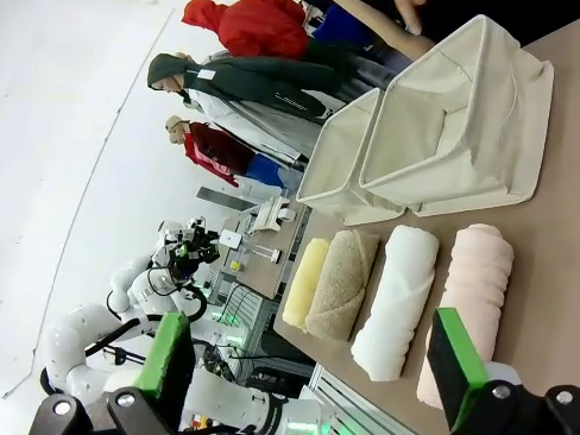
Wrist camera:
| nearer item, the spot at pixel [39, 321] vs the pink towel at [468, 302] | the pink towel at [468, 302] |
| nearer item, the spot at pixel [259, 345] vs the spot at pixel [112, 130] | the spot at pixel [259, 345] |
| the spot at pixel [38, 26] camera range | 4.4 m |
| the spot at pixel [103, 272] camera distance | 4.7 m |
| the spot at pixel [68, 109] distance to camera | 4.6 m |
